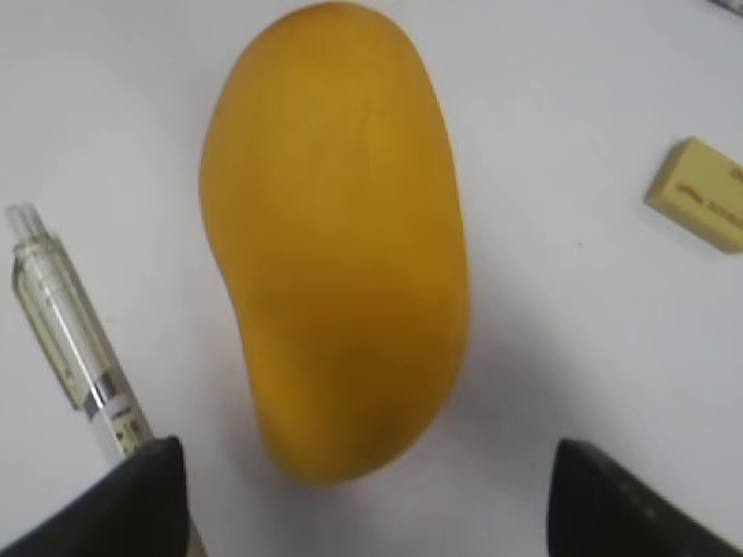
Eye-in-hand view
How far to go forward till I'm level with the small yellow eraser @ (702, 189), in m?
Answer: 0.100m
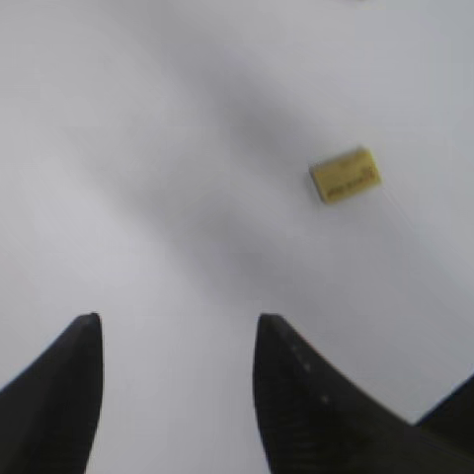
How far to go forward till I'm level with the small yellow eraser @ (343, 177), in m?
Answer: 0.160m
